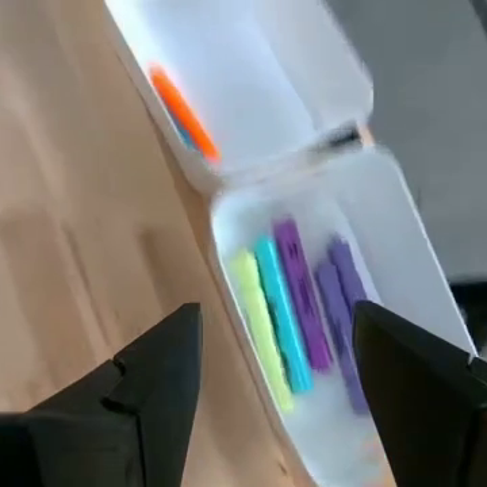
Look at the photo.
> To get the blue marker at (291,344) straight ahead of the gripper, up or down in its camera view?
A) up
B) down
B
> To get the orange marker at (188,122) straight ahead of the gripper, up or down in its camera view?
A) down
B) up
B
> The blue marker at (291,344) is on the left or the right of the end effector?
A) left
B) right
B
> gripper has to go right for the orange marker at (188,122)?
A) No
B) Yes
A
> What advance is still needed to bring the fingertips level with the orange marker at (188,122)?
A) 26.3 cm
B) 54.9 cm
A
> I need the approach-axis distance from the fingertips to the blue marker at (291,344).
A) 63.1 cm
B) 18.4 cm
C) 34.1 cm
B
